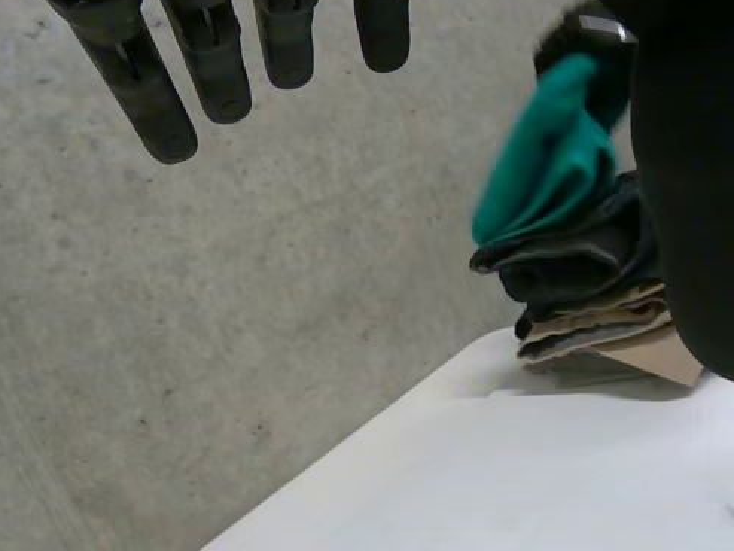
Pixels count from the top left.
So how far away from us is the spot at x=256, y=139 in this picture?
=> ~77.3 centimeters
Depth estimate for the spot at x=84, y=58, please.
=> ~65.7 centimeters
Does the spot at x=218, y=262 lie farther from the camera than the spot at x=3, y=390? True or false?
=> true
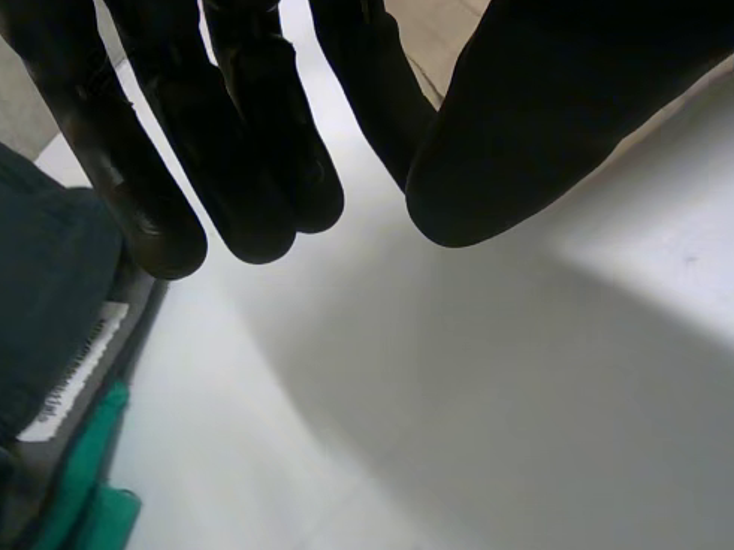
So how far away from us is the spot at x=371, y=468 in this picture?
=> ~17.4 centimeters
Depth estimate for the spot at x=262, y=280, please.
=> ~23.9 centimeters
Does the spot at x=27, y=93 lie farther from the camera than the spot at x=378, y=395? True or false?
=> true
